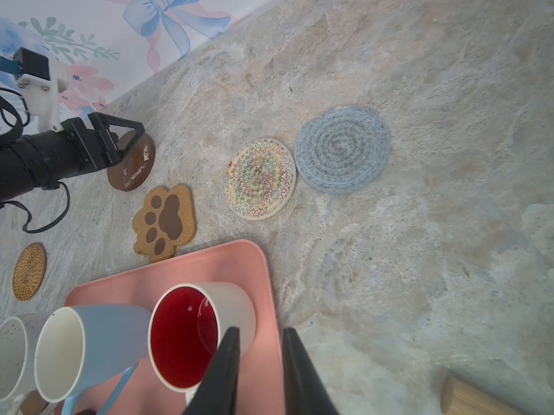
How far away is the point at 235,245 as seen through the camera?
301 mm

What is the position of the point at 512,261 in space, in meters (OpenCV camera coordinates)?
(0.205, 0.044, 0.218)

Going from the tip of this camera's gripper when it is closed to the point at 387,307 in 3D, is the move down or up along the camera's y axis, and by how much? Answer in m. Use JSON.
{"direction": "down", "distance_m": 0.042}

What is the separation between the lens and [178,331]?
0.830ft

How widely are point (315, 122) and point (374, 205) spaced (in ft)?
0.408

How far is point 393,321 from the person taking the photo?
9.24 inches

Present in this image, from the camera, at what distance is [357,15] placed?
0.329 meters

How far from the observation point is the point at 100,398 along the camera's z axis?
323 mm

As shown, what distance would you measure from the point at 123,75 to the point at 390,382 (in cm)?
63.1

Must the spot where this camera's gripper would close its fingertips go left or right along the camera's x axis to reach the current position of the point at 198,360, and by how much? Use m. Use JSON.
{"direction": "left", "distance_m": 0.082}

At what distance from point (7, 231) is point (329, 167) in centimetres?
76.4

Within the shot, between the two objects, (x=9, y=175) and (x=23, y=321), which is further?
(x=23, y=321)

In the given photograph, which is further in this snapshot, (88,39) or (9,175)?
(88,39)

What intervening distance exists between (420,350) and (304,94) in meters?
0.305

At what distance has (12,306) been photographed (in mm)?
449

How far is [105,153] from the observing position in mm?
313

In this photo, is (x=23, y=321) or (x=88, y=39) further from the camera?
(x=88, y=39)

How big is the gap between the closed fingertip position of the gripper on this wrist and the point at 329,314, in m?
0.178

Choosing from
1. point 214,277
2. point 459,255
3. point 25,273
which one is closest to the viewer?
point 459,255

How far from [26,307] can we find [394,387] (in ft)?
2.110

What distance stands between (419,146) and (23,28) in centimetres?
62.0

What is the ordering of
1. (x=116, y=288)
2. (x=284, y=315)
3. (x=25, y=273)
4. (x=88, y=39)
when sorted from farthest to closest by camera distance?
(x=25, y=273) → (x=88, y=39) → (x=116, y=288) → (x=284, y=315)

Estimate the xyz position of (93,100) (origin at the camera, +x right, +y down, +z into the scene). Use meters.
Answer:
(-0.410, -0.223, 0.495)

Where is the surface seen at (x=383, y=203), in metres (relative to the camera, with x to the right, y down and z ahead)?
(0.114, -0.004, 0.262)

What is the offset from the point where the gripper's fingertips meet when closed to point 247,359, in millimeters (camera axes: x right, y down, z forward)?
(-30, 113, 172)

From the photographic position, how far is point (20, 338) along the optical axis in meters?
0.304

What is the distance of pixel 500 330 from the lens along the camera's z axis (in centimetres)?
21.0
